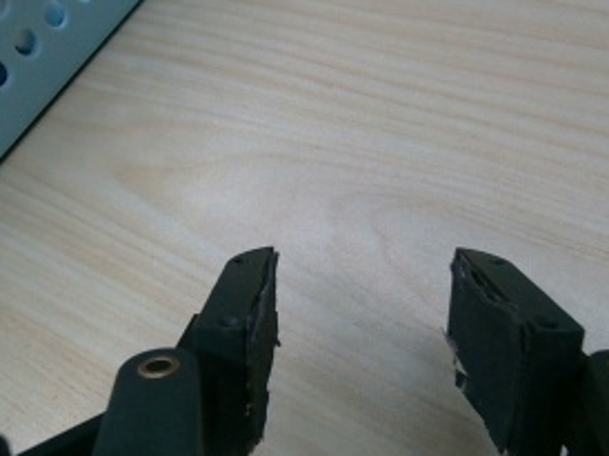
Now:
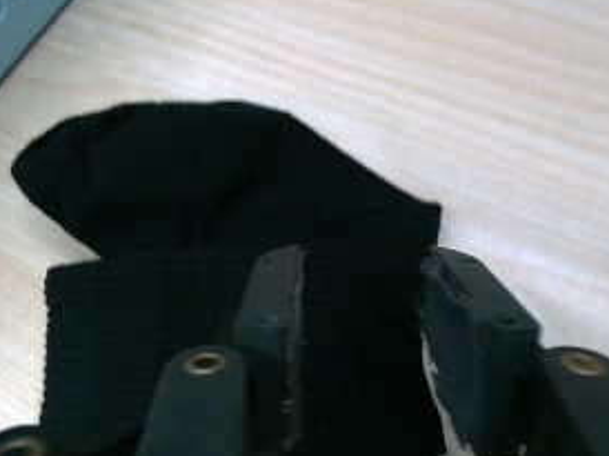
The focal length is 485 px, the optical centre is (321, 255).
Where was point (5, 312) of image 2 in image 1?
[30, 393]
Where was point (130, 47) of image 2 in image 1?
[175, 82]
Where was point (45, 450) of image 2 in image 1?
on the gripper
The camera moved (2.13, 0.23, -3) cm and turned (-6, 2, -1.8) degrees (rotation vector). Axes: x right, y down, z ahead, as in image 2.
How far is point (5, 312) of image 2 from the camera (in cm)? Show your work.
Same point in image 1: (30, 393)
Lens distortion: small
Corrected for the turn = (30, 393) rotated by (6, -2, 1.8) degrees = (10, 333)
Disparity in y = 333 − 312 = 21 px
Pixels from centre = 333 − 255 = 78 px
Depth = (focal length × move down − pixels from centre × move ahead) / disparity = (485 × 0.23 − 78 × (-3)) / 21 = (111.55 − (-234)) / 21 = 345.55 / 21 = 16.5 cm
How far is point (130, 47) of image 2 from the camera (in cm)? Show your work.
Same point in image 1: (175, 82)
Lens distortion: small
Corrected for the turn = (175, 82) rotated by (6, -2, 1.8) degrees = (156, 15)
Disparity in y = 15 − 47 = -32 px
Pixels from centre = 15 − 255 = -240 px
Depth = (focal length × move down − pixels from centre × move ahead) / disparity = (485 × 0.23 − (-240) × (-3)) / (-32) = (111.55 − 720) / (-32) = -608.45 / (-32) = 19.0 cm
